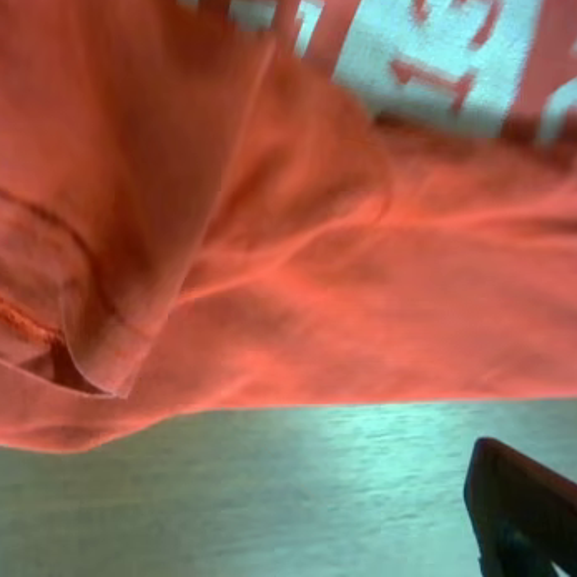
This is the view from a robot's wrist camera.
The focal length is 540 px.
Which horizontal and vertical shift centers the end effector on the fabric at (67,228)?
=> Left 4.2 cm, then up 1.9 cm.
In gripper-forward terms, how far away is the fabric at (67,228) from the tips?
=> Around 6.9 cm.
